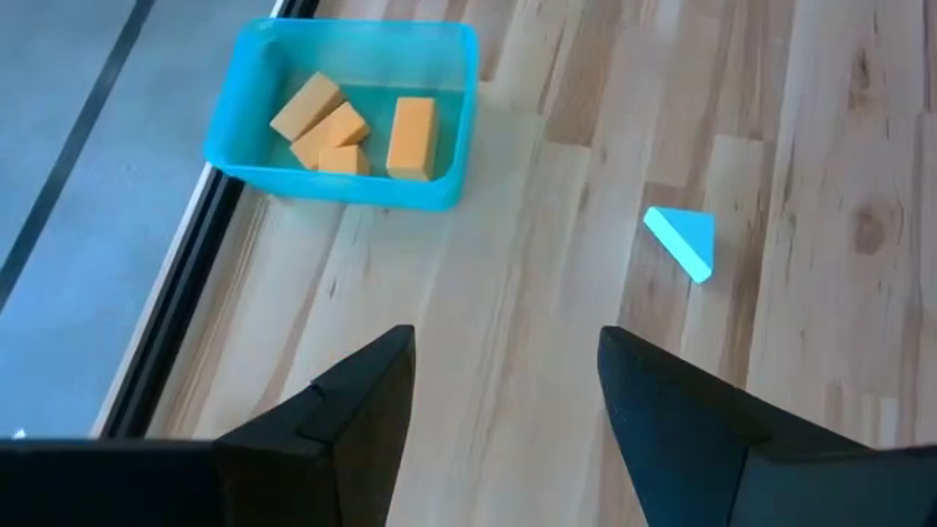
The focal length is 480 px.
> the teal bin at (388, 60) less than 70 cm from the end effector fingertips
Yes
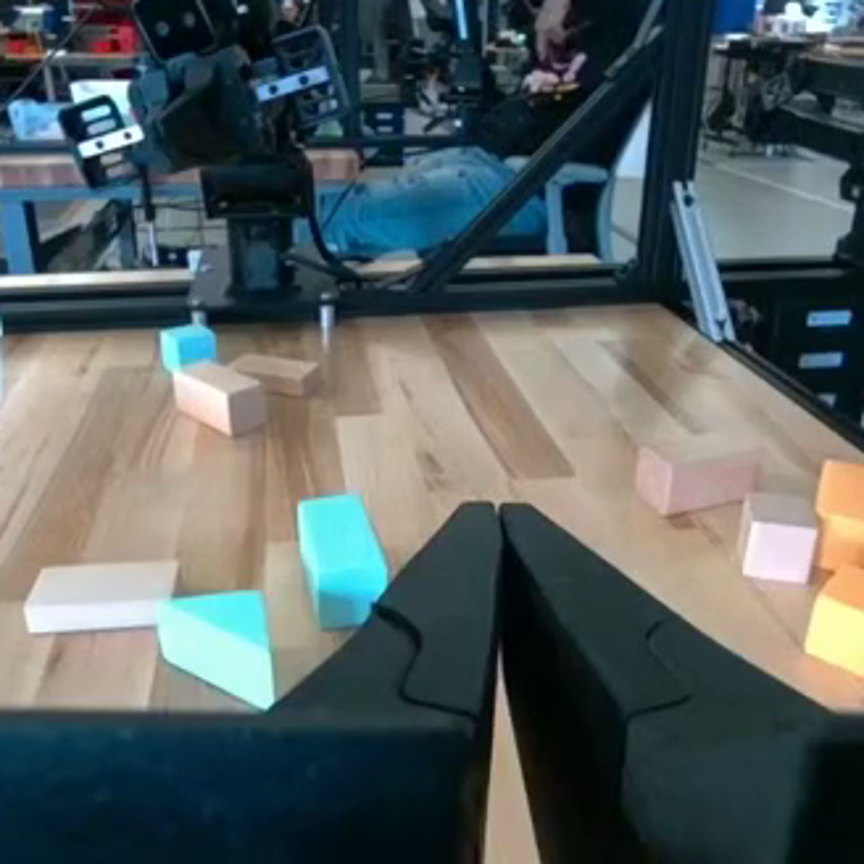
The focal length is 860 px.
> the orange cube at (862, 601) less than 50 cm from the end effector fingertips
Yes
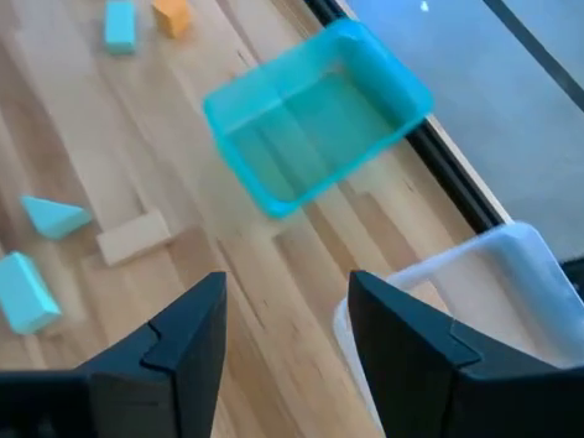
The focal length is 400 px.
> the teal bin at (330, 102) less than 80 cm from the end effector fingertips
Yes
